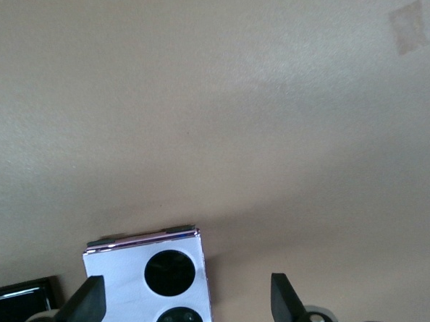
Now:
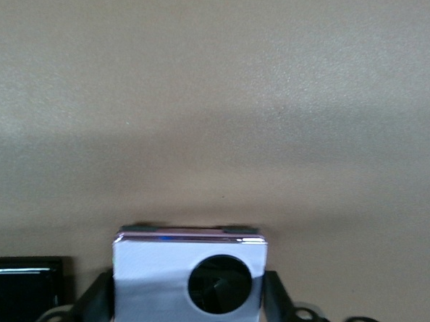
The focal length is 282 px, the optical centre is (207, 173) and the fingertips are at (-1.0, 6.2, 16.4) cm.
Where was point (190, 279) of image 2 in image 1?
[145, 273]
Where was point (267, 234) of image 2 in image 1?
[204, 227]
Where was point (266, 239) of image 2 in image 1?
[201, 232]
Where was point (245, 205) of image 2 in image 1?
[180, 209]
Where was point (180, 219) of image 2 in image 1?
[133, 229]
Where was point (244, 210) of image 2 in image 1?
[181, 213]
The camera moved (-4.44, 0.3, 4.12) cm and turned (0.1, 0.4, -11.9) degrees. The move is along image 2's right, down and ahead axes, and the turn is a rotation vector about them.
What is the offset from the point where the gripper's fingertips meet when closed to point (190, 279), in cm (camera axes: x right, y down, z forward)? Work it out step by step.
In image 1: (145, 273)
Lens distortion: small
Without the rotation = (145, 273) rotated by (-0.1, -0.4, 11.9) degrees = (124, 259)
Shift in x = 124 - 190 = -66 px
Pixels from centre = 124 - 207 = -83 px
Depth = (focal length * move right - pixels from centre * move ahead) / shift = (282 * (-4.44) - (-83) * 4.12) / (-66) = (-1252.08 - (-341.96)) / (-66) = -910.12 / (-66) = 13.8 cm
Right of the camera = (x - centre x) * depth / focal length = (190 - 207) * 13.8 / 282 = -0.8 cm
Down from the camera = (y - centre y) * depth / focal length = (279 - 173) * 13.8 / 282 = 5.2 cm
From the fingertips = (right, down, depth) - fingertips = (-0.8, 5.2, 13.8) - (-1.0, 6.2, 16.4) = (0.2, -1.0, -2.6) cm
Between the fingers? maybe
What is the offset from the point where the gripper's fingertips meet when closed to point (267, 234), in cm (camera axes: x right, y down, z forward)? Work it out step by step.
In image 1: (204, 227)
Lens distortion: small
Without the rotation = (204, 227) rotated by (-0.1, -0.4, 11.9) degrees = (191, 226)
Shift in x = 191 - 267 = -76 px
Pixels from centre = 191 - 207 = -16 px
Depth = (focal length * move right - pixels from centre * move ahead) / shift = (282 * (-4.44) - (-16) * 4.12) / (-76) = (-1252.08 - (-65.92)) / (-76) = -1186.16 / (-76) = 15.6 cm
Right of the camera = (x - centre x) * depth / focal length = (267 - 207) * 15.6 / 282 = 3.3 cm
Down from the camera = (y - centre y) * depth / focal length = (234 - 173) * 15.6 / 282 = 3.4 cm
From the fingertips = (right, down, depth) - fingertips = (3.3, 3.4, 15.6) - (-1.0, 6.2, 16.4) = (4.3, -2.8, -0.8) cm
Between the fingers? no
